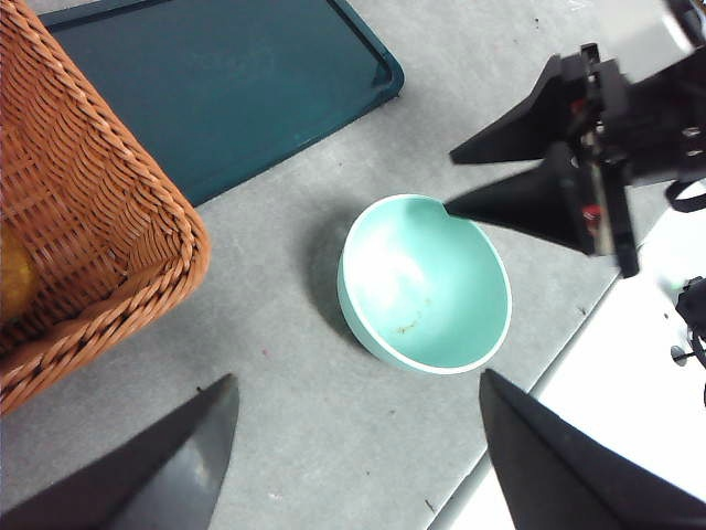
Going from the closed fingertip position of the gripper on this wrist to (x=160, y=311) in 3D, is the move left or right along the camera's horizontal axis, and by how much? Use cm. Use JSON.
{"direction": "left", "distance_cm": 9.6}

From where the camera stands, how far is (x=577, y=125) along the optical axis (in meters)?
0.281

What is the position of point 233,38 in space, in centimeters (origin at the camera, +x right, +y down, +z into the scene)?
(-10.0, -17.7, 39.1)

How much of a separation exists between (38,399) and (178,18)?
0.927 ft

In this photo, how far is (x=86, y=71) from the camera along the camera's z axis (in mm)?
332

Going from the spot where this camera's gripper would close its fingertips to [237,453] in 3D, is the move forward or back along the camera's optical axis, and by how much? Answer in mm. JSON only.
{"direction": "forward", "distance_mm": 161}

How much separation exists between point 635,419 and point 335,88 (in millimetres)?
367

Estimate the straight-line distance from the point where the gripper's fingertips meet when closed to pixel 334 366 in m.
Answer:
0.208

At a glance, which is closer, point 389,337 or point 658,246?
point 389,337

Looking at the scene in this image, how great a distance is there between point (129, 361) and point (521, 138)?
0.268 m

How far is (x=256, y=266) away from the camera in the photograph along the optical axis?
1.086 ft

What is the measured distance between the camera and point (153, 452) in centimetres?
8.5

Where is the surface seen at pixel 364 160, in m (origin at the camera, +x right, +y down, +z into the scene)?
(0.003, -0.084, 0.402)

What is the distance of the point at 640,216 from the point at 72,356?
520 millimetres

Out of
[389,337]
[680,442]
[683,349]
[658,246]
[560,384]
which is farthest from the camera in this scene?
[658,246]

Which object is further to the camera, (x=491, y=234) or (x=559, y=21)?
(x=559, y=21)

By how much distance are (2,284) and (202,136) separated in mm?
163

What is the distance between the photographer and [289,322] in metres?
0.326

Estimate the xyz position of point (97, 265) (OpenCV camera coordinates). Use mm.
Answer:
(-149, 0, 284)

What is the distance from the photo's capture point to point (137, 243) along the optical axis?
27.6 cm

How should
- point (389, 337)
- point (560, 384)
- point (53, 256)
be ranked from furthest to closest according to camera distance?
1. point (560, 384)
2. point (389, 337)
3. point (53, 256)

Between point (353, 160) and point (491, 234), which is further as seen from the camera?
point (491, 234)

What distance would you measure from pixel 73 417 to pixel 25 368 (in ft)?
0.214

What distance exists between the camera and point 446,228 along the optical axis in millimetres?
364

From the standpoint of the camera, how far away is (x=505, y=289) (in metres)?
0.338

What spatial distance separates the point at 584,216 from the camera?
0.262m

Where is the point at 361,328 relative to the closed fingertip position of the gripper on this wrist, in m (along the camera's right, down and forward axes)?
(-0.001, 0.008, 0.178)
